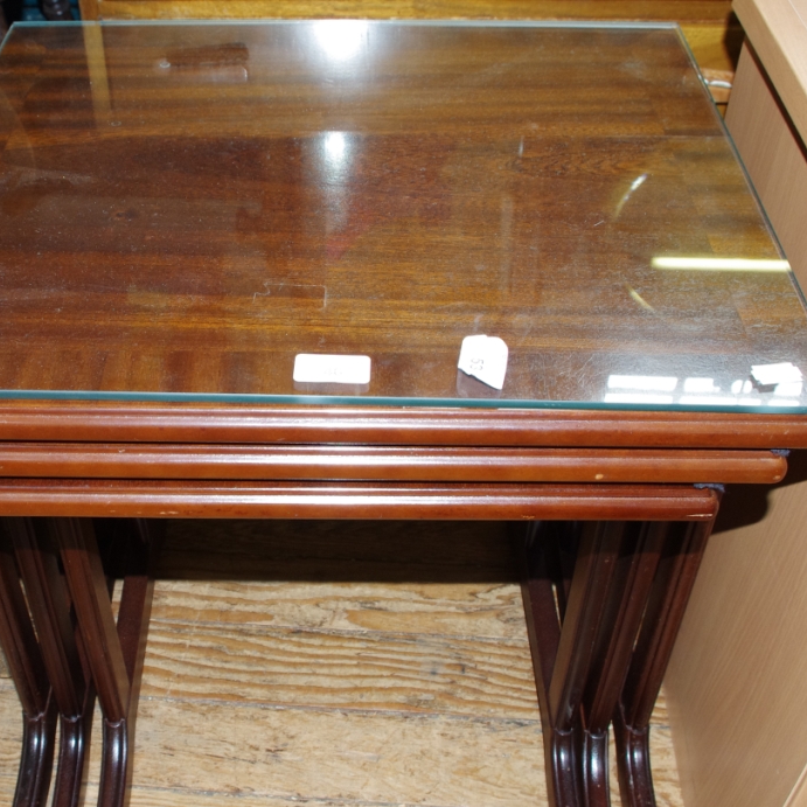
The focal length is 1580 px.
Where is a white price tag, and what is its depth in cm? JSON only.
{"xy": [332, 369], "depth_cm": 82.0}
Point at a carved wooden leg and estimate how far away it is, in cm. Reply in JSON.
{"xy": [651, 682], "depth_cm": 105.8}
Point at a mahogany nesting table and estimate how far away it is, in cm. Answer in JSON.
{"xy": [341, 343], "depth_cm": 83.7}
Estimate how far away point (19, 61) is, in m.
1.071
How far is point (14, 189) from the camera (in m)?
0.946
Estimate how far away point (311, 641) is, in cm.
124.6
